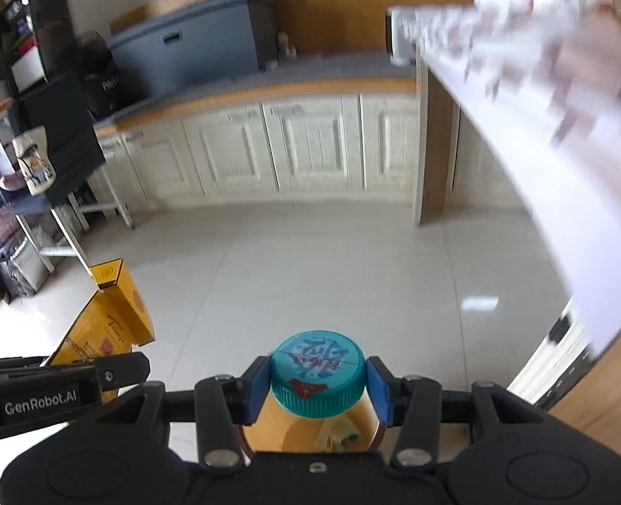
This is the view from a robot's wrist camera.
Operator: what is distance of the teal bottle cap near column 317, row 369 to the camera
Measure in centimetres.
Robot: About 12.9 centimetres from the camera.
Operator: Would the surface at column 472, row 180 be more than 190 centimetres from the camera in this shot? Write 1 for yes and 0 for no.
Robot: 0
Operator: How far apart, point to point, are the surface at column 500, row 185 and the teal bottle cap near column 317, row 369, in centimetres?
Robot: About 126.0 centimetres.
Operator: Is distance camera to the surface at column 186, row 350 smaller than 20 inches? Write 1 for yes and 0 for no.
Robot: 0
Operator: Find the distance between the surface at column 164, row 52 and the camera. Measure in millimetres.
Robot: Depth: 1143 millimetres.
